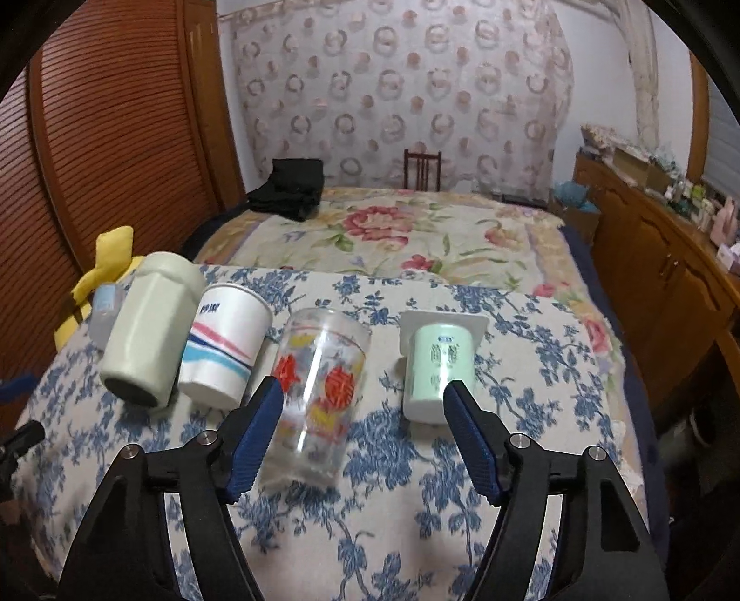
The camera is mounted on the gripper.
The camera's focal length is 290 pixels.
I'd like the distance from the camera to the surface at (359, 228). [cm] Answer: I'd say 98.8 centimeters.
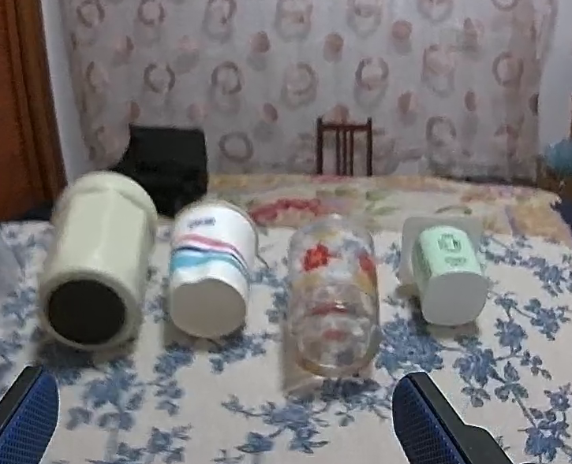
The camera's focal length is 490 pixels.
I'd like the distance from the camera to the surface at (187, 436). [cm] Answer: I'd say 23.3 centimeters.
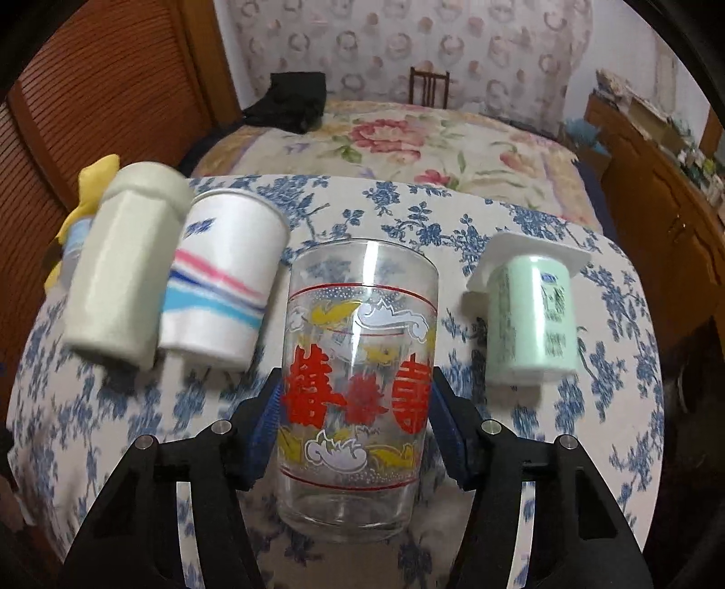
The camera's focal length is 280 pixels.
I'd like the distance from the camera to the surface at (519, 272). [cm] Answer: I'd say 11.3 centimeters.
